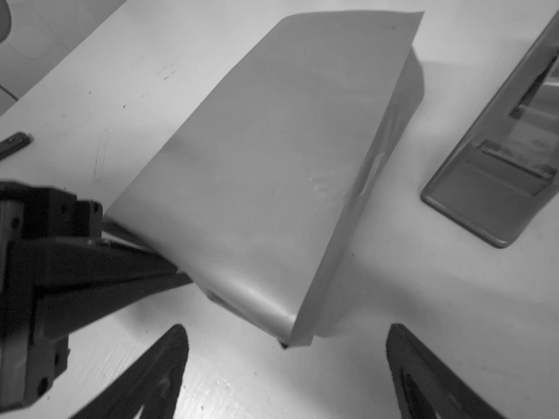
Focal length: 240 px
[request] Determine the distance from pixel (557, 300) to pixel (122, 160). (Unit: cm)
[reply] 41.0 cm
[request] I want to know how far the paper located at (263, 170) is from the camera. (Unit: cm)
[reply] 13.3 cm
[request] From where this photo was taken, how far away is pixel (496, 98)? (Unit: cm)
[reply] 14.4 cm
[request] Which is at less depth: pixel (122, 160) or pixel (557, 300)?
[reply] pixel (557, 300)
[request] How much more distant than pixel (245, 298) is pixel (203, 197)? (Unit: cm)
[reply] 2.9 cm
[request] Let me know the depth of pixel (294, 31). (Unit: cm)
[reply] 18.7 cm
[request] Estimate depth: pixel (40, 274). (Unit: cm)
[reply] 12.0 cm
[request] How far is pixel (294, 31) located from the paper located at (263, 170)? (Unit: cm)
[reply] 12.8 cm
